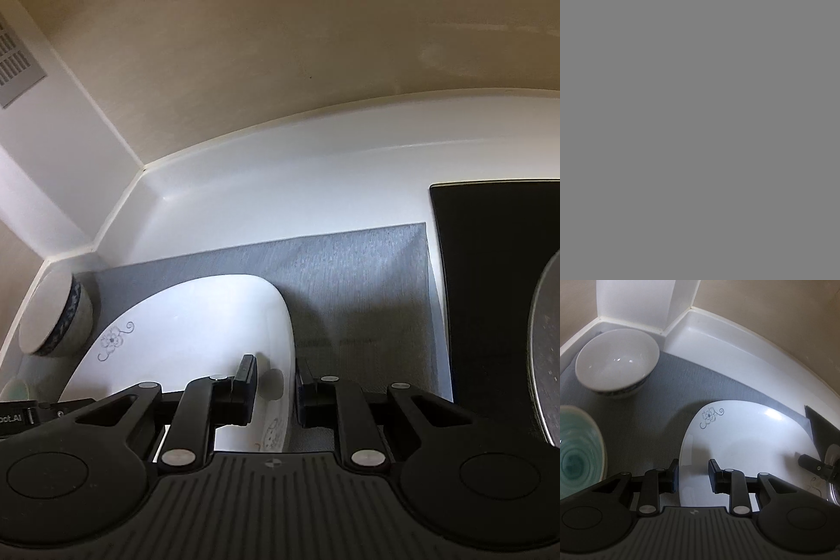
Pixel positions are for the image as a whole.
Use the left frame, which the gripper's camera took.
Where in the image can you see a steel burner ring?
(557,344)

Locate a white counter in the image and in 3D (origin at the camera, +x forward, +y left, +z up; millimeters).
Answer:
(321, 198), at (328, -42, 84)

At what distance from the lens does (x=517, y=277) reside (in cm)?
19.4

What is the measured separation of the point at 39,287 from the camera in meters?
0.347

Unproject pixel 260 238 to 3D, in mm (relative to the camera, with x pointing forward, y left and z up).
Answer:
(326, 20, 41)

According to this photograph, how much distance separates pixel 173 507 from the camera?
0.041 metres

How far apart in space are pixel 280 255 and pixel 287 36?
234mm

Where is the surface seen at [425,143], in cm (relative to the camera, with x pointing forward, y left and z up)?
(31.9, -16.6, 15.6)

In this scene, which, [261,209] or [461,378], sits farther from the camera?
[261,209]

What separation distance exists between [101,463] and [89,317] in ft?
1.114

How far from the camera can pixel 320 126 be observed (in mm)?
346

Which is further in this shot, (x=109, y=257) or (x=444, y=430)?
(x=109, y=257)

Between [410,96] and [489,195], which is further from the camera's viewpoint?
[410,96]

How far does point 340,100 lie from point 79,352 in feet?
1.389

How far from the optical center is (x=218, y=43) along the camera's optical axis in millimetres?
278

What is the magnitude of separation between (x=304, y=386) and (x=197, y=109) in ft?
1.221

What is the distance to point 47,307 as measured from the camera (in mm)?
305

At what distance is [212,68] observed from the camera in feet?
1.002

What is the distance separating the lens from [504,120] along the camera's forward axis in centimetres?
27.4
